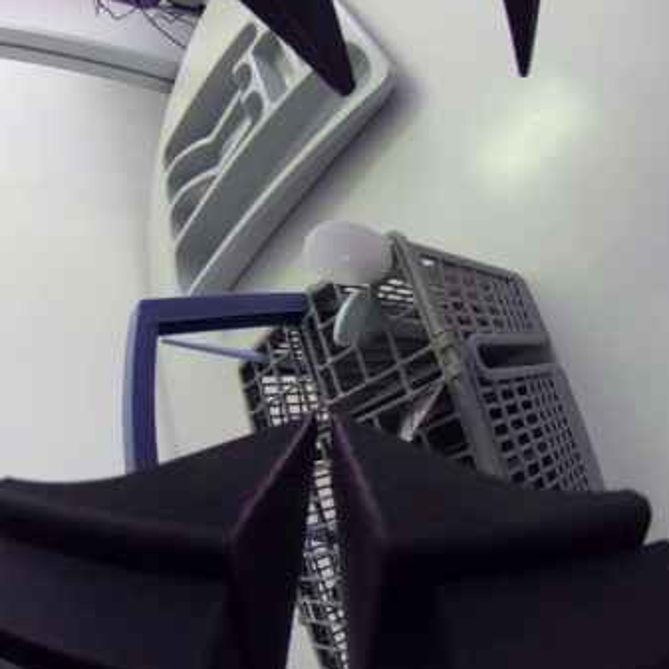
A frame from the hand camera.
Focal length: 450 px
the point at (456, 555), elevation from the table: 9 inches.
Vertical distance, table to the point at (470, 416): 5 inches.
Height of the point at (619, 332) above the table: 0 inches.
